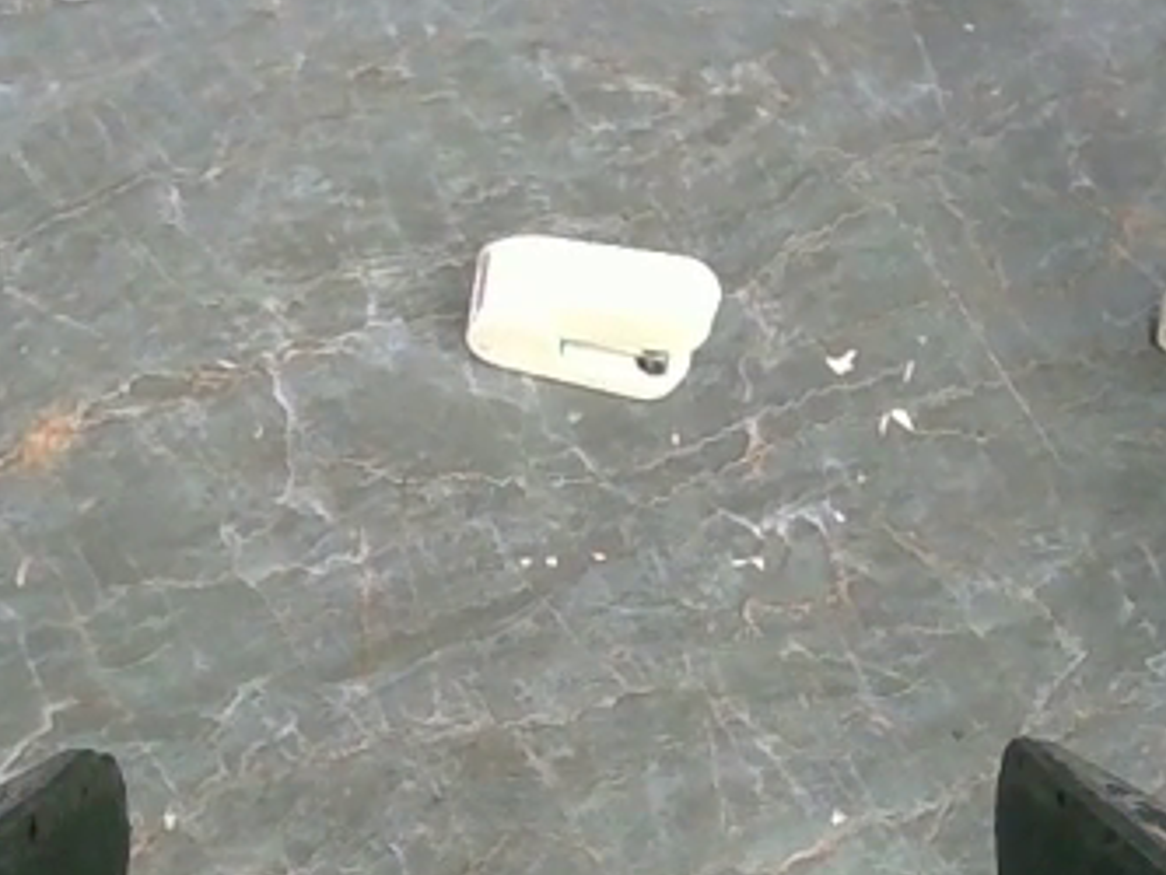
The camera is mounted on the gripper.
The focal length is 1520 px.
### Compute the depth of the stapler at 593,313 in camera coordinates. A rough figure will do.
I'd say 41 cm.

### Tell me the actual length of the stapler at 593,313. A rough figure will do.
Roughly 7 cm.

